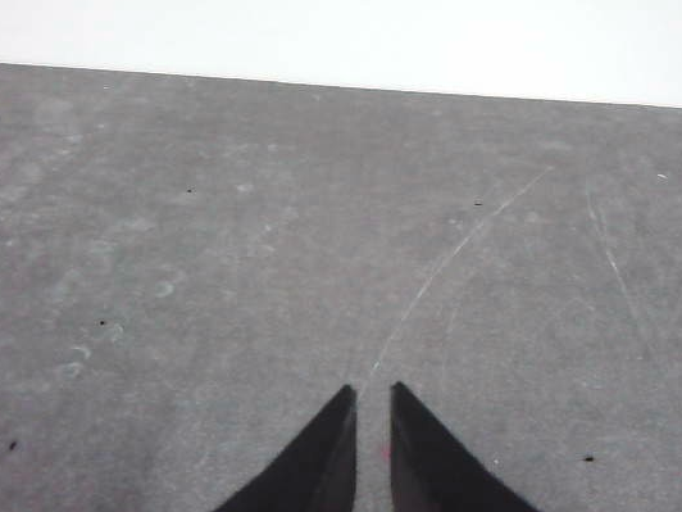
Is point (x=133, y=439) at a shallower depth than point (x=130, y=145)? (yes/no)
yes
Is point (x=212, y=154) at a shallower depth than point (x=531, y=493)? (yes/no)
no
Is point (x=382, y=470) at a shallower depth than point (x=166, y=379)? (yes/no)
yes
